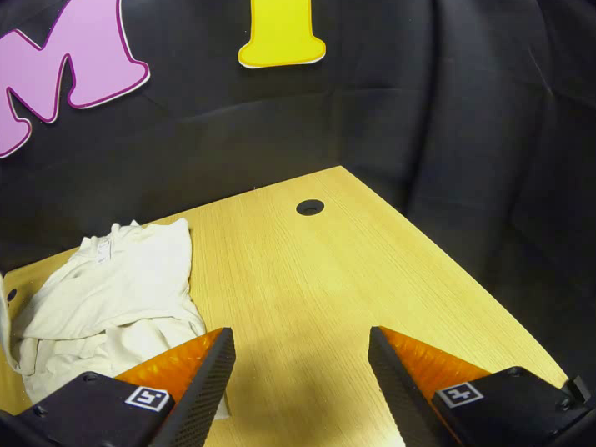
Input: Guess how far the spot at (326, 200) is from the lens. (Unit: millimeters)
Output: ~527 mm
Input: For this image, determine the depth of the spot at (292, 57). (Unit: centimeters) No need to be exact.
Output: ~41 cm
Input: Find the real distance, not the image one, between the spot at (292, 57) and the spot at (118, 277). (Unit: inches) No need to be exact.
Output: ~22 in
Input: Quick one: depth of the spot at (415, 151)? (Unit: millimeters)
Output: ~564 mm
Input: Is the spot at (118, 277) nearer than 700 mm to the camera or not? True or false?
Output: true
